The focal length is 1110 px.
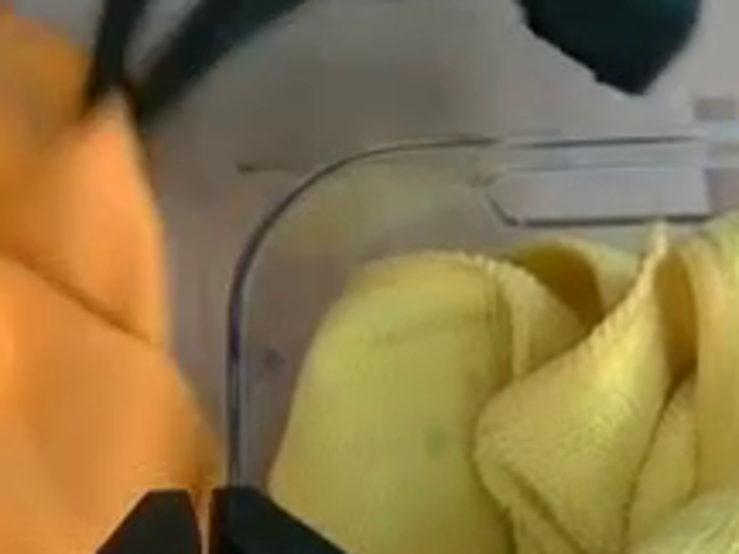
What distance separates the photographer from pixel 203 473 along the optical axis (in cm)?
23.9

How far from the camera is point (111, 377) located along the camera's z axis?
0.24 m

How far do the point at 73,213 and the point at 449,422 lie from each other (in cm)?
10.3

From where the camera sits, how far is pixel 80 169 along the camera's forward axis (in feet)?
0.86

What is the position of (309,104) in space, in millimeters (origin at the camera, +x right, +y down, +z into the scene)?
(-17, -45, 300)

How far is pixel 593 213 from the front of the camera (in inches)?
12.10

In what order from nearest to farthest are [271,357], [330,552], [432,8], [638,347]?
[330,552], [638,347], [271,357], [432,8]

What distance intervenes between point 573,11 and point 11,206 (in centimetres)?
13.3

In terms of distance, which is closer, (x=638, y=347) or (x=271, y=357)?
(x=638, y=347)

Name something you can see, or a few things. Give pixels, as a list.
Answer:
- clear bin [672, 176]

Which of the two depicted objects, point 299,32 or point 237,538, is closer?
point 237,538

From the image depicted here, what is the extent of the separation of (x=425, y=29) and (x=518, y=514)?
0.15 meters

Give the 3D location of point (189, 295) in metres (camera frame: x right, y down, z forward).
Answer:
(-0.045, 0.005, 0.280)

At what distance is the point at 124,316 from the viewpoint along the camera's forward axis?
0.823ft

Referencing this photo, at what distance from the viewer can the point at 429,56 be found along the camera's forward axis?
1.017 feet

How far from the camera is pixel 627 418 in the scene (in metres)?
0.20

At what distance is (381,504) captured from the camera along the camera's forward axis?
0.22 metres

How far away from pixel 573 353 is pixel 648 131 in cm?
12.9
